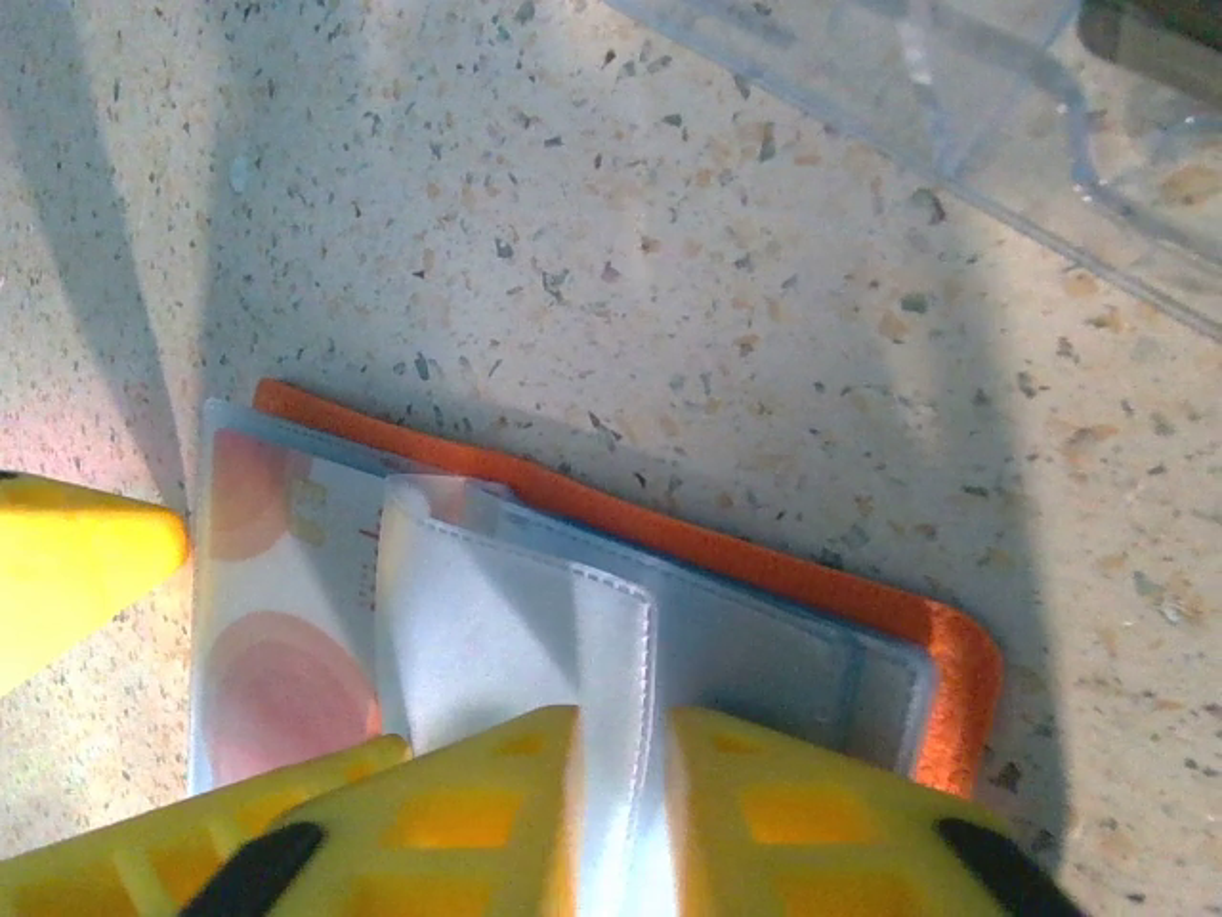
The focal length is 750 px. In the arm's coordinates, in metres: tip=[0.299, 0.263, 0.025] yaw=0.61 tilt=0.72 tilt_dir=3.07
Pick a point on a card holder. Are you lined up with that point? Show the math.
Card holder: pixel (764, 554)
Spot straight below the gripper: (640, 734)
Error right in the picture ≈ 0.013 m
Error up in the picture ≈ 0.022 m
Picture right, in the arm's axes = (cos(yaw), sin(yaw)) = (cos(0.61), sin(0.61)) = (0.820, 0.573)
Picture up, in the arm's axes = (-sin(yaw), cos(yaw)) = (-0.573, 0.820)
Move = error right * picture right + error up * picture up = 0.013 * (0.820, 0.573) + 0.022 * (-0.573, 0.820) = (-0.002, 0.025) m
Target = tip + move = (0.299, 0.263) + (-0.002, 0.025) = (0.297, 0.288) m
Distance to move = sqrt((-0.002)^2 + 0.025^2) = 0.025 m
Lined up (within 0.02 m)? 0.025 >= 0.02, so no
